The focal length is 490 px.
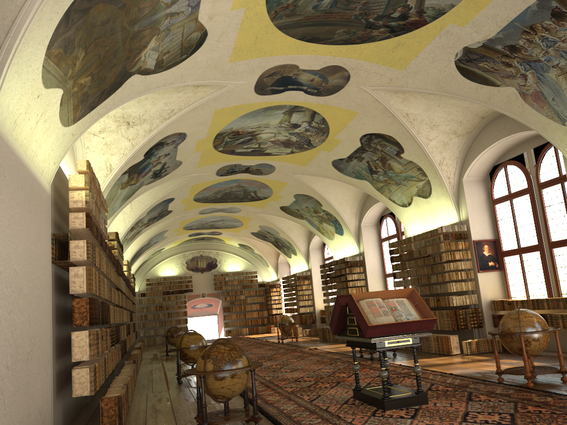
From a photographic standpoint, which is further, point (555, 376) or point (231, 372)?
point (555, 376)

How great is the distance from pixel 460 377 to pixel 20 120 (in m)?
9.50

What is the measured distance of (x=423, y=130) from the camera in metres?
14.4

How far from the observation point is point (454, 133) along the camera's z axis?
14583 mm

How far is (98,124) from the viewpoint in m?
11.7

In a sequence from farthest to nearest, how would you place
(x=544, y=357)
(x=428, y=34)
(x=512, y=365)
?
(x=544, y=357)
(x=512, y=365)
(x=428, y=34)

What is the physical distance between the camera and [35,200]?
705 centimetres

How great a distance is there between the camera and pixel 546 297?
13.5 metres

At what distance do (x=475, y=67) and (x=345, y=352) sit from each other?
10.9 m

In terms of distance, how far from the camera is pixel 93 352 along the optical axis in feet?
27.8

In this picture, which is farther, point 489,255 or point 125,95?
point 489,255

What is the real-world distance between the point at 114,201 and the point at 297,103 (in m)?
6.17

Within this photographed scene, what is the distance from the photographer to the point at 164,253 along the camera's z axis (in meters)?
37.8

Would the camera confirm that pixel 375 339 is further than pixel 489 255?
No

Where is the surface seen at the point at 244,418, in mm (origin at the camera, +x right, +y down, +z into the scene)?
(-596, 2988, 7490)

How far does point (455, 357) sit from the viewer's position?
1394 centimetres

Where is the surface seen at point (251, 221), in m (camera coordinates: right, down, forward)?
(-1.98, -0.08, 29.95)

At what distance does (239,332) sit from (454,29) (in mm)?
30196

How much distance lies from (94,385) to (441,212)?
12.0 metres

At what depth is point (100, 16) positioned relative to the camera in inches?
258

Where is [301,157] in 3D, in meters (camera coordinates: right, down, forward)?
(0.68, -2.42, 18.49)

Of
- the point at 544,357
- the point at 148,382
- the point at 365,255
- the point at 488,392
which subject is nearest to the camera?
the point at 488,392

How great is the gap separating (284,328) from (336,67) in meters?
16.8
